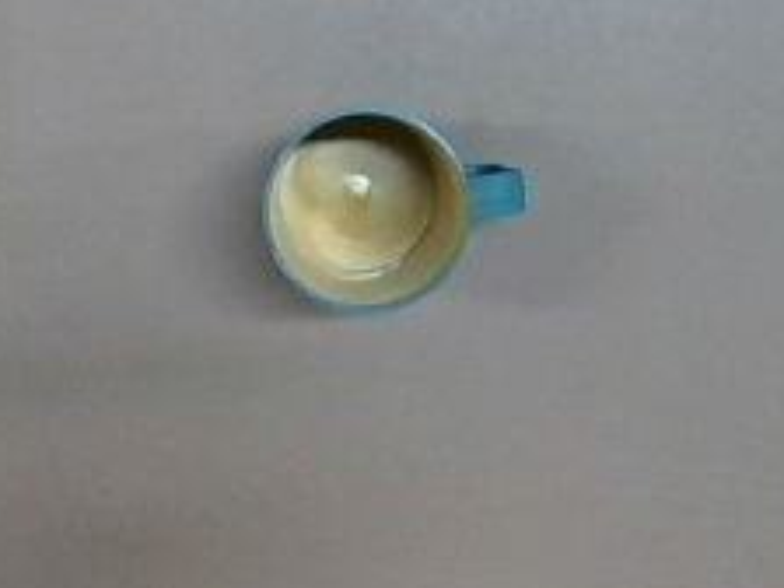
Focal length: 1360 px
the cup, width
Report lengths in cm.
The width of the cup is 9.2 centimeters.
